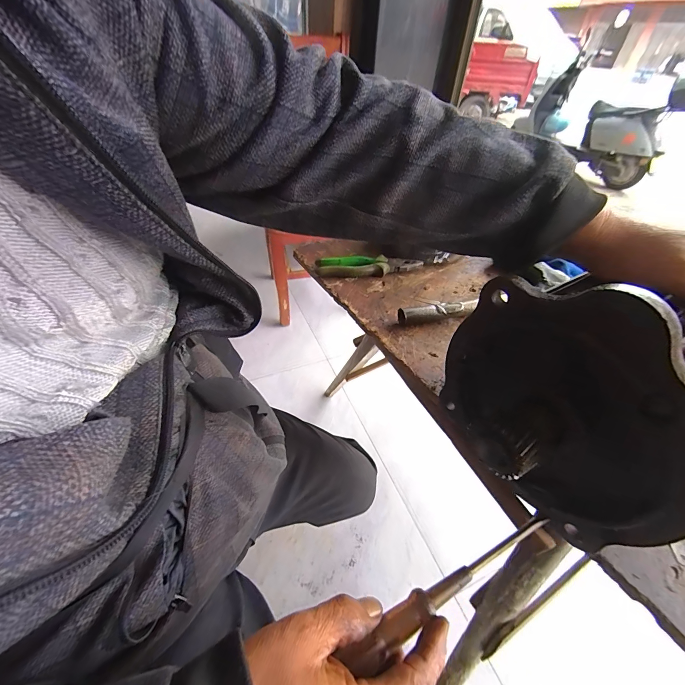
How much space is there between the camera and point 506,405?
30.7 cm

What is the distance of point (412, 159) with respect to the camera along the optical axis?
25.7 cm

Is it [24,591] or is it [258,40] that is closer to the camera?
[24,591]

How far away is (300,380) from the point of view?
1.21m

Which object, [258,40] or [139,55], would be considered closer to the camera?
[139,55]

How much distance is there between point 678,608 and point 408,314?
380 mm

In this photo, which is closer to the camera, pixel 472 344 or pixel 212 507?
pixel 212 507

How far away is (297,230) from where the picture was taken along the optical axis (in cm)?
31.5

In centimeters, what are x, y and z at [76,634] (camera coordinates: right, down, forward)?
(-17.0, 18.7, 21.0)

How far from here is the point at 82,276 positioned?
0.17m

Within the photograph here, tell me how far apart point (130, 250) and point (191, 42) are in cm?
13.2

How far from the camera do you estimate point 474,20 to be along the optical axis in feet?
4.61

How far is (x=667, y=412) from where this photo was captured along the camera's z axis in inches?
7.61

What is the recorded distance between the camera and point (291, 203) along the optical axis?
0.917ft

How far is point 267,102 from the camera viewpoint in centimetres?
22.8

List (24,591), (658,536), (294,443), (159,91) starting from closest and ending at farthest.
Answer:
(24,591), (159,91), (658,536), (294,443)

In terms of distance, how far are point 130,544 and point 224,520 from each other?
70 mm

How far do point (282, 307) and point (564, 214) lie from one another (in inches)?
45.88

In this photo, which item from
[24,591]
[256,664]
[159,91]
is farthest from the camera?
[159,91]

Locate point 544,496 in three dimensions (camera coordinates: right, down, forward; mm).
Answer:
(182, 139, 295)

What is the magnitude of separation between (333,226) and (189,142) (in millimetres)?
127

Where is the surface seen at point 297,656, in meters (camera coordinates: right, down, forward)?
(-0.025, 0.177, 0.185)

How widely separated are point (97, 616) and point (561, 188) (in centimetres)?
43.7
